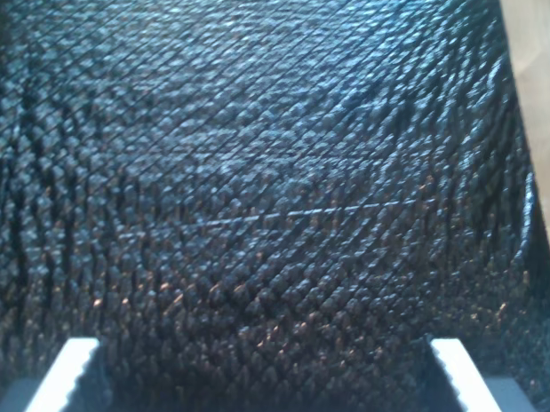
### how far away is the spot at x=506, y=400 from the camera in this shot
Its depth is about 0.111 m.

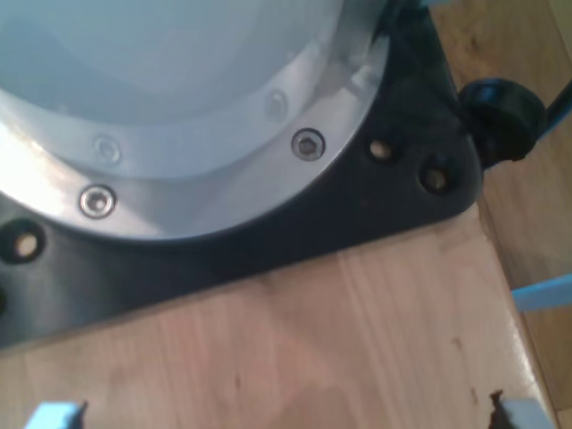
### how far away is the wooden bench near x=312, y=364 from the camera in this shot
Its depth is about 0.184 m.

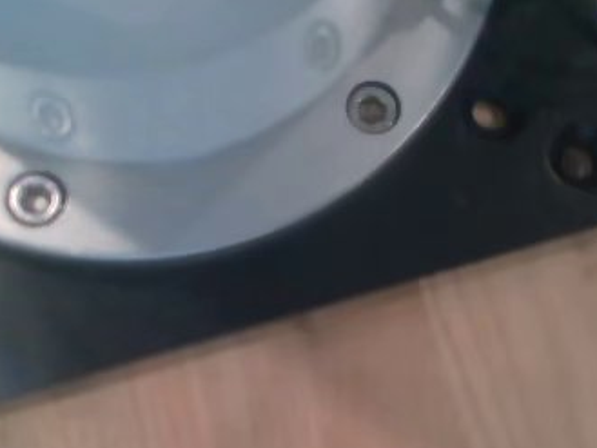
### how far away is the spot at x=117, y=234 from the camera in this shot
Its depth is about 0.166 m.

